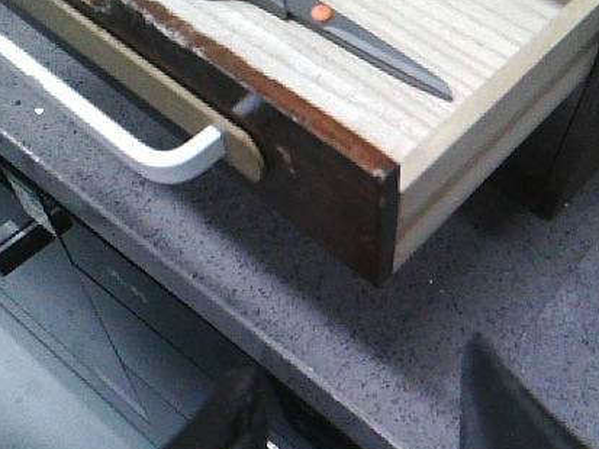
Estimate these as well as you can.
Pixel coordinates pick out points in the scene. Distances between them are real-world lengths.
Input: distance from pixel (x=51, y=384) to pixel (x=293, y=277)? Answer in a sentence.
Output: As the crow flies, pixel (x=51, y=384) to pixel (x=293, y=277) is 1023 mm.
Input: camera to pixel (x=421, y=2) distance pls
Answer in a sentence.
Output: In this image, the depth of pixel (x=421, y=2) is roughly 363 mm.
Input: Would you say pixel (x=39, y=99) sits under 300 mm away from the camera?
Output: No.
Input: How far is pixel (x=318, y=265) located from pixel (x=428, y=49)? Answer in a sentence.
Output: The real-world distance between pixel (x=318, y=265) and pixel (x=428, y=49) is approximately 139 mm.
Input: Estimate the extra distance from the camera to pixel (x=293, y=277) compared with pixel (x=428, y=49). Answer in a sentence.
Output: Pixel (x=293, y=277) is more remote from the camera than pixel (x=428, y=49) by 64 mm.
Input: What's the depth of pixel (x=554, y=83) in this frame? Answer in a sentence.
Output: The distance from the camera to pixel (x=554, y=83) is 305 mm.
